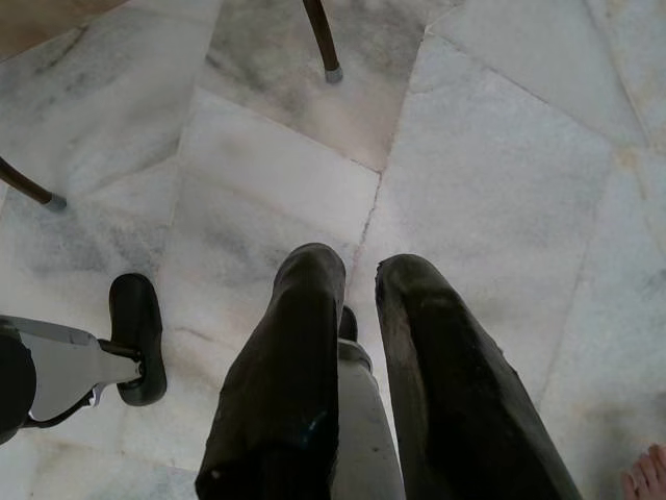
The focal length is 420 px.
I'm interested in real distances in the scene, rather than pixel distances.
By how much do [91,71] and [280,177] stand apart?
1.145 feet

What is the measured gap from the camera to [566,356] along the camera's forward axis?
0.643 m

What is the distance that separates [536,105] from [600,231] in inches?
8.66

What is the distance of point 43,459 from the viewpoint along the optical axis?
2.147ft

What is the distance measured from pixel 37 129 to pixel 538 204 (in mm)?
797

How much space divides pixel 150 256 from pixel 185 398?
0.742 feet

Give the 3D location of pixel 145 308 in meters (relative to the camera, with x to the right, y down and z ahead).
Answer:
(-0.279, 0.095, 0.631)

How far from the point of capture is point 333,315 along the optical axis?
0.251 feet

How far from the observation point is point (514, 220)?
0.649 metres

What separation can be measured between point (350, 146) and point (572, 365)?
0.481 metres

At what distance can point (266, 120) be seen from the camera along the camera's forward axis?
0.659m

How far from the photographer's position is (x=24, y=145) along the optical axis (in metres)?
0.667

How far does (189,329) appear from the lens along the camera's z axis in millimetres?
652

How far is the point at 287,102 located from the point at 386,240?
0.265 meters

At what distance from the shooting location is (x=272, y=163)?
2.156 ft

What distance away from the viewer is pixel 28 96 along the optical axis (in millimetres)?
670

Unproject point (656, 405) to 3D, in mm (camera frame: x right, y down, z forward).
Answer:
(496, 244, 638)

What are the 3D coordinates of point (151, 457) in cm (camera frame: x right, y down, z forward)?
(-27.7, 32.7, 64.7)
